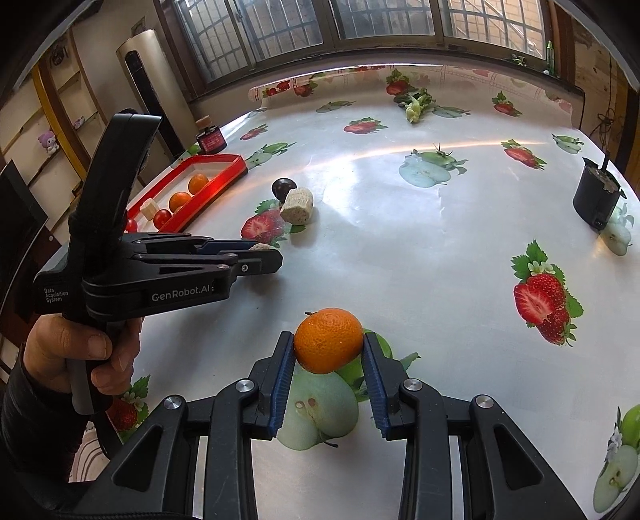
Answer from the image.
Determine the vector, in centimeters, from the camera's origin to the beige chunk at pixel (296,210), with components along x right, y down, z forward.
(-2.7, -5.9, 21.7)
